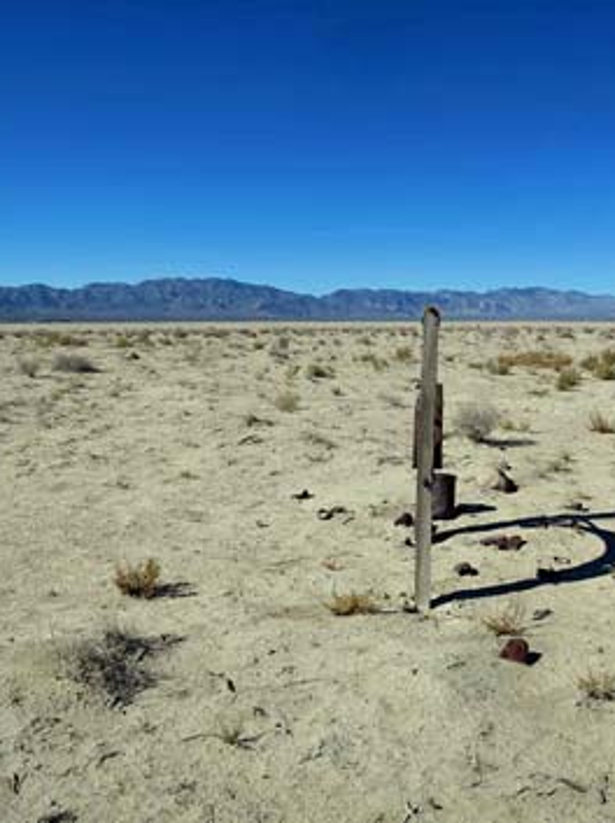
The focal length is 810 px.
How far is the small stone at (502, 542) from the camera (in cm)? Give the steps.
Edge pixels: (479, 542), (526, 542)
Real size ≈ 40.6 cm
Apparent size = 526 − 479 = 47 px
Distance = focal length × real size / apparent size = 810 × 40.6 / 47 = 699.7 cm
